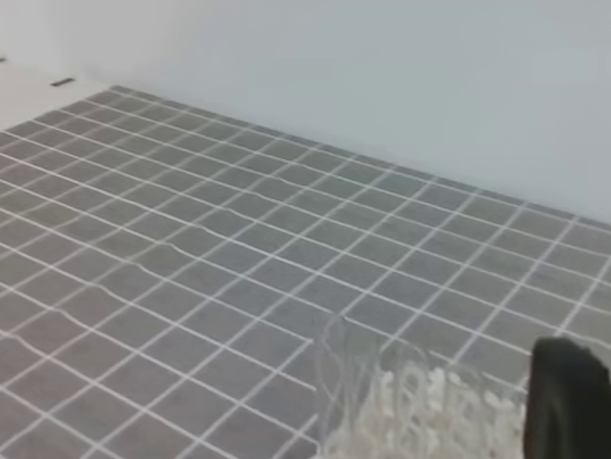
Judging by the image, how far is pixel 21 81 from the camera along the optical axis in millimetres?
1031

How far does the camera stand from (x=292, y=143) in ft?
2.822

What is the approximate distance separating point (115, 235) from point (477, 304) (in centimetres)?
31.1

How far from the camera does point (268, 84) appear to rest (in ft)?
2.854

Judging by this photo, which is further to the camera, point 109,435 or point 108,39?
point 108,39

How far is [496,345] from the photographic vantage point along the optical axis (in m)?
0.562

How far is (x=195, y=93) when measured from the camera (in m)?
0.941

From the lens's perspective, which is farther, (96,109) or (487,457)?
(96,109)

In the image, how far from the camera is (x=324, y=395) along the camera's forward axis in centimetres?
51.7

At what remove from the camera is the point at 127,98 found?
0.979m

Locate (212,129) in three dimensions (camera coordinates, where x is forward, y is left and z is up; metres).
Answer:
(0.894, 0.103, 0.111)

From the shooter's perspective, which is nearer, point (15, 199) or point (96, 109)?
point (15, 199)

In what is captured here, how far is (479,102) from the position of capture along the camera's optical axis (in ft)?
2.404

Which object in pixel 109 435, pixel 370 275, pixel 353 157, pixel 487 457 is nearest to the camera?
pixel 487 457

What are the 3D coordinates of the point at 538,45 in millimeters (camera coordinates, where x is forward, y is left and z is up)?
(677, -196, 154)

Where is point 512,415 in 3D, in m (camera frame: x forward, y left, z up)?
(0.414, -0.106, -0.096)

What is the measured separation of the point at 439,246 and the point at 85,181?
1.148 ft

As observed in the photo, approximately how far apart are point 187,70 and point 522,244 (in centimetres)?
45.2

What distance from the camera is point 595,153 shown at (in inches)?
27.18

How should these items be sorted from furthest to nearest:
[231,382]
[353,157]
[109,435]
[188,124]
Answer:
[188,124] → [353,157] → [231,382] → [109,435]

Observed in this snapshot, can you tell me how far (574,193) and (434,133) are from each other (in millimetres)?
142

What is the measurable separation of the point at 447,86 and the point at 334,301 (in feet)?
0.837

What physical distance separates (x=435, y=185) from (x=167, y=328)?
316mm
